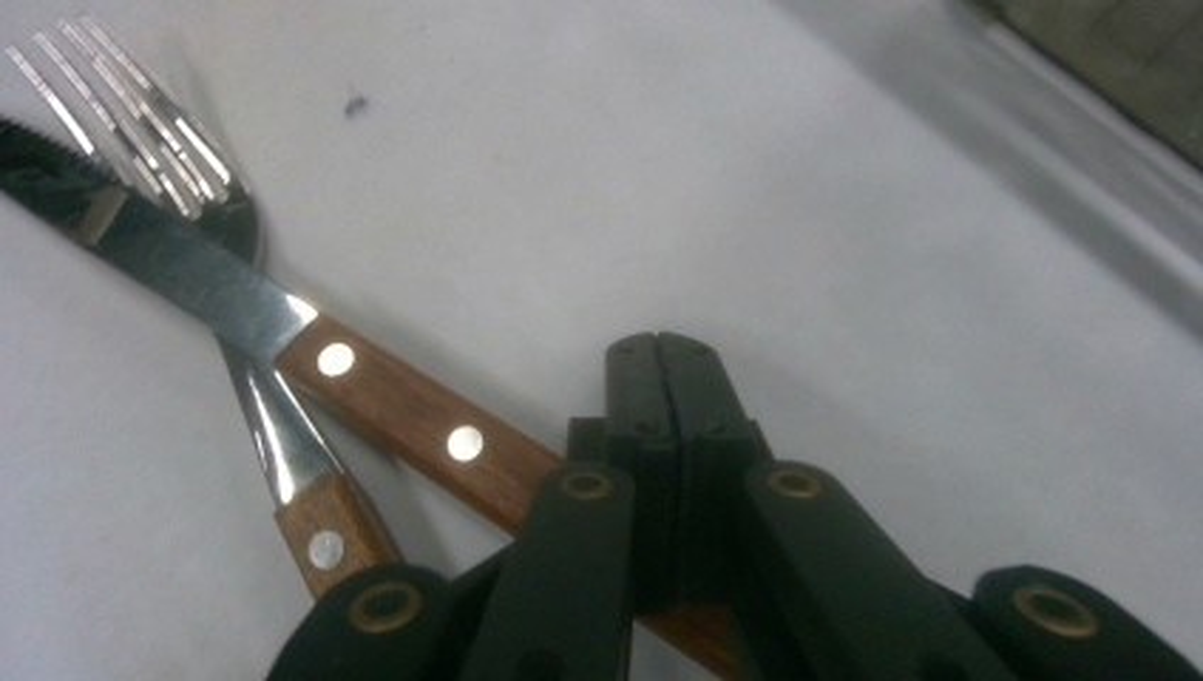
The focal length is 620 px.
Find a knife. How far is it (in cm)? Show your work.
Location: (424, 424)
Edges: (241, 350), (282, 289)
Apparent span = √((282 − 241)² + (350 − 289)²) = 73 px
Physical span ≈ 1.1 cm
Distance = focal length × physical span ÷ apparent span = 620 × 1.1 ÷ 73 = 9.3 cm
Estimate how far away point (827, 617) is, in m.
0.050
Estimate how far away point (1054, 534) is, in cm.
10.2
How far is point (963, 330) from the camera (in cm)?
11.0
